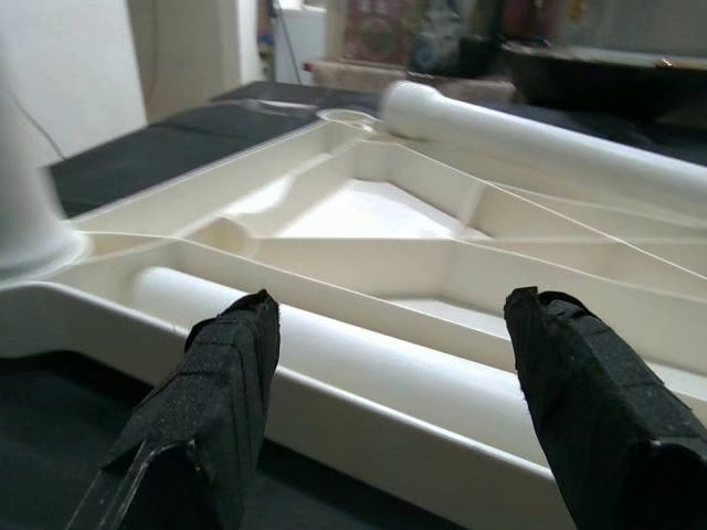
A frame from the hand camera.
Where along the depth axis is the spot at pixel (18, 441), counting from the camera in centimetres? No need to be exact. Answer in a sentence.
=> The spot at pixel (18, 441) has a depth from the camera of 15 centimetres.
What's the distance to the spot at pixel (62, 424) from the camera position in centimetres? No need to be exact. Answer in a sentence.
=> The distance between the camera and the spot at pixel (62, 424) comes out to 15 centimetres.
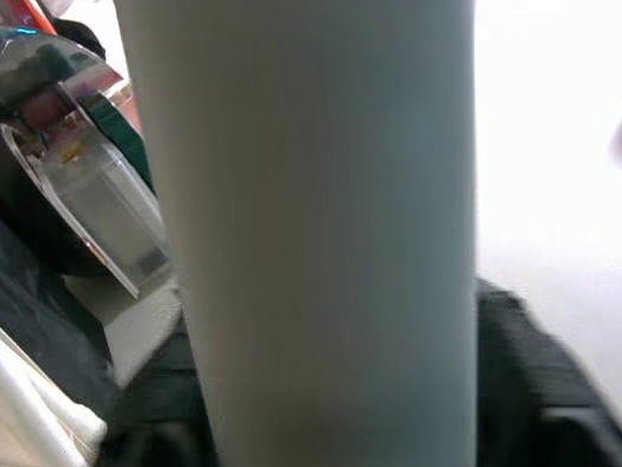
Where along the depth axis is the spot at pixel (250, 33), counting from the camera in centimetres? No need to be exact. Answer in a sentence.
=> The spot at pixel (250, 33) has a depth from the camera of 5 centimetres.
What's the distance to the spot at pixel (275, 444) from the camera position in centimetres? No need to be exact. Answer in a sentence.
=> The distance between the camera and the spot at pixel (275, 444) comes out to 6 centimetres.
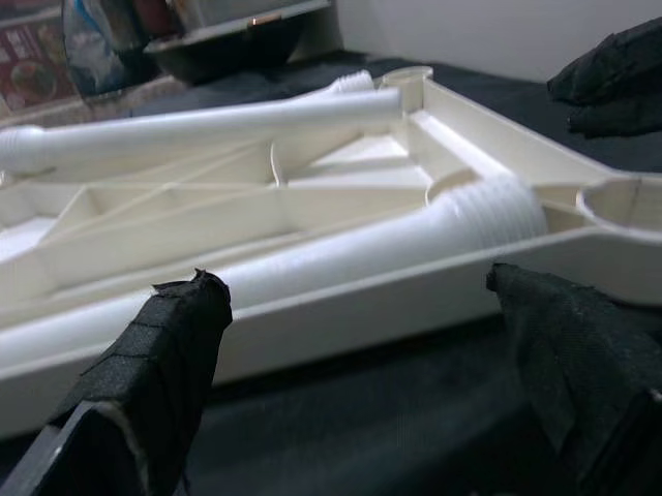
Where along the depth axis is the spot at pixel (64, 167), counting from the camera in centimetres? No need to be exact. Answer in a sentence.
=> The spot at pixel (64, 167) has a depth from the camera of 38 centimetres.
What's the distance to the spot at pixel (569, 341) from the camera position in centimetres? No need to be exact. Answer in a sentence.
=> The distance between the camera and the spot at pixel (569, 341) comes out to 7 centimetres.
